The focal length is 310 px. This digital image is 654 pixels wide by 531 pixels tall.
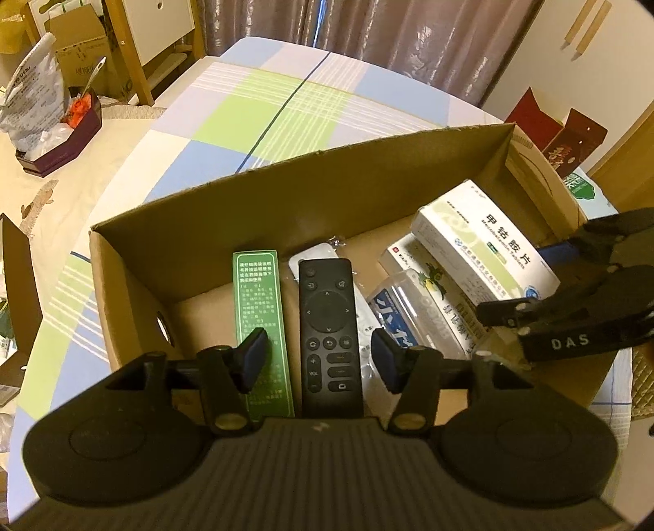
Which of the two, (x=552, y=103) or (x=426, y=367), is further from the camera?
(x=552, y=103)

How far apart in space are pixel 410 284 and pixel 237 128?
26.0 centimetres

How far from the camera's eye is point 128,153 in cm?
61.1

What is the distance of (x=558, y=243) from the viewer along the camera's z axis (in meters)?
0.191

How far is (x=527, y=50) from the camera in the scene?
739 mm

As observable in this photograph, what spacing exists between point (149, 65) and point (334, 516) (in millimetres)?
1183

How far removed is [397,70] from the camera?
1199 millimetres

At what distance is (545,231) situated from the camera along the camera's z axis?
0.229 m

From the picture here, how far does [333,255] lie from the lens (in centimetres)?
24.9

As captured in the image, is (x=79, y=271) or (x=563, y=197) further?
(x=79, y=271)

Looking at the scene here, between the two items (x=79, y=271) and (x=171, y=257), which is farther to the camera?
(x=79, y=271)

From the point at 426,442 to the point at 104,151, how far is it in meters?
0.868

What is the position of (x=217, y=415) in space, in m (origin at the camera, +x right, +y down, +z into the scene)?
(-0.024, 0.036, 0.062)

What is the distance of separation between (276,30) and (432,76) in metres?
0.755

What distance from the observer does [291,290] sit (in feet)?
0.808

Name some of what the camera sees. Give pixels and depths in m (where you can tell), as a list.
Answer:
- matte black remote [329, 327]: 0.202 m
- slim green carton [262, 327]
- soft checked tablecloth [266, 119]: 0.337 m

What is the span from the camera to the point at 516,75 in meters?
0.843

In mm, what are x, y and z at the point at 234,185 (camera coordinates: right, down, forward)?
(-44, -38, 147)
